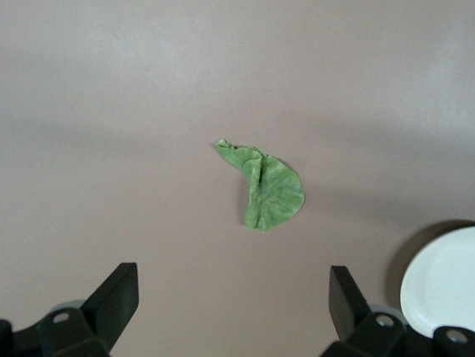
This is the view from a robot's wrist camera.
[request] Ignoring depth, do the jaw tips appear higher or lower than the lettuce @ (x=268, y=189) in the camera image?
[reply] lower
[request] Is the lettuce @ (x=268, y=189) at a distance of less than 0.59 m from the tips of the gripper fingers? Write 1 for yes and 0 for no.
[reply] 1
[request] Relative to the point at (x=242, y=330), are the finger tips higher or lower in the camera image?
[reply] higher
